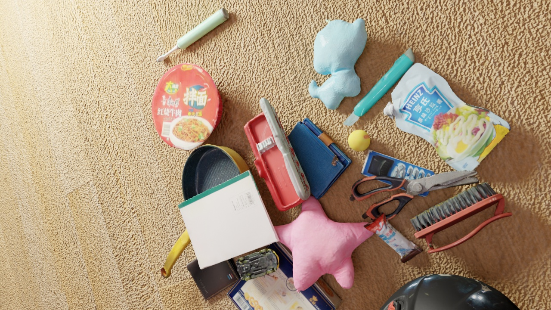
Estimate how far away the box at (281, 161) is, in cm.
76.3
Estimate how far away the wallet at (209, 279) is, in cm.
91.0
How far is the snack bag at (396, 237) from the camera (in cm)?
70.5
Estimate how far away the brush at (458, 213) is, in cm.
64.5
